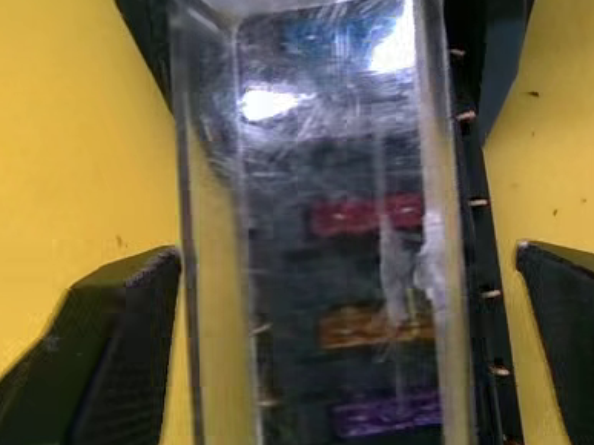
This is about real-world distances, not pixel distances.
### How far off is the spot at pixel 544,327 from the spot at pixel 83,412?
About 7.1 centimetres.

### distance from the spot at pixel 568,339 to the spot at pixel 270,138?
I'd say 5.6 centimetres.

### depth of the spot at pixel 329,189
It's about 9.7 centimetres away.

